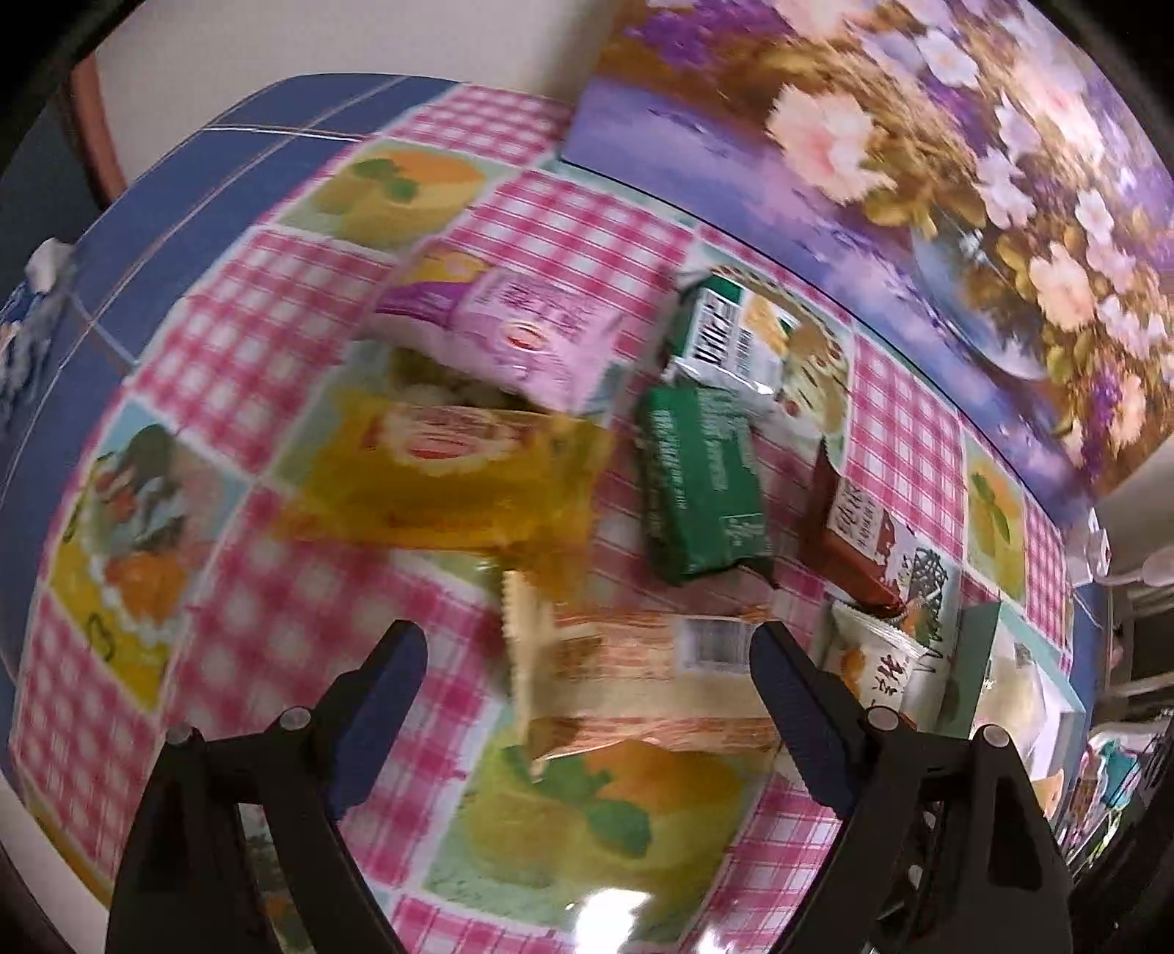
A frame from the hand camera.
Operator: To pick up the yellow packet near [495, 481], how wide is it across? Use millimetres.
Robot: Approximately 46 mm.
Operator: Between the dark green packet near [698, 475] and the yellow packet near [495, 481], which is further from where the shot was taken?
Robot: Probably the dark green packet.
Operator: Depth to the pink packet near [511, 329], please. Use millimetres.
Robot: 157 mm or so.
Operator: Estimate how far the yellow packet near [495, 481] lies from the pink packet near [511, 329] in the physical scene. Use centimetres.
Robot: It's about 6.5 cm.
